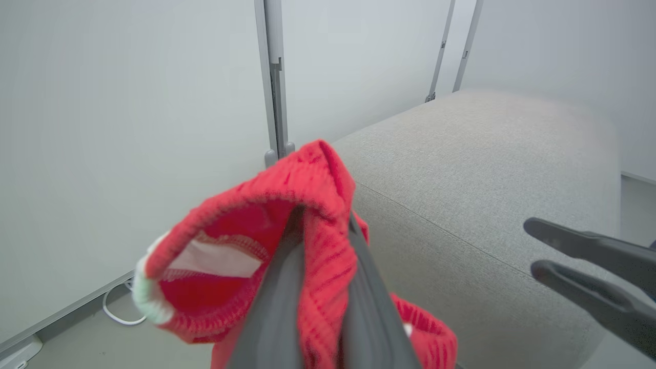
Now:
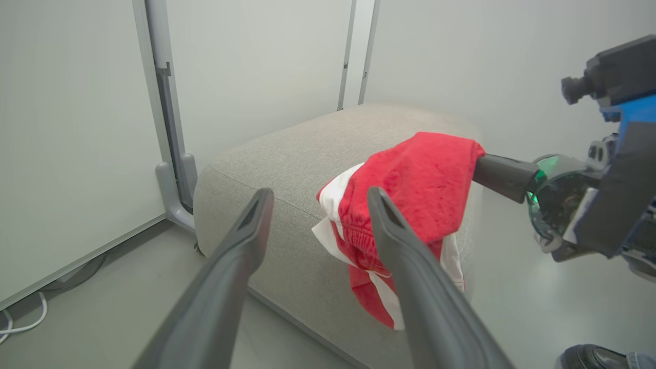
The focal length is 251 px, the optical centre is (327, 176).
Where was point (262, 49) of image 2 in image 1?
[361, 36]
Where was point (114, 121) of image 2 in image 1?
[236, 114]
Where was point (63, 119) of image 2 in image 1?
[200, 113]
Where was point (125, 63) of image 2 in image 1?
[247, 61]
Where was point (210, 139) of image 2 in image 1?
[308, 128]
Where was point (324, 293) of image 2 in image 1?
[434, 300]
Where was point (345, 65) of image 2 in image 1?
[443, 45]
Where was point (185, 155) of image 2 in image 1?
[288, 143]
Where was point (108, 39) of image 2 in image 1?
[235, 39]
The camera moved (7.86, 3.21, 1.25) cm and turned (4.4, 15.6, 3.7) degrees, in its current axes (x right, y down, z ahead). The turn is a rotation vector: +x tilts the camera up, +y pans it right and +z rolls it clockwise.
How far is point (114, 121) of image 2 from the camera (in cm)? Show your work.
In image 1: (236, 114)
Lens distortion: too large to triangulate
Estimated depth ≈ 56.0 cm
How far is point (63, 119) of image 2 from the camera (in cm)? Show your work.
In image 1: (200, 113)
Lens distortion: too large to triangulate
Estimated depth ≈ 47.6 cm
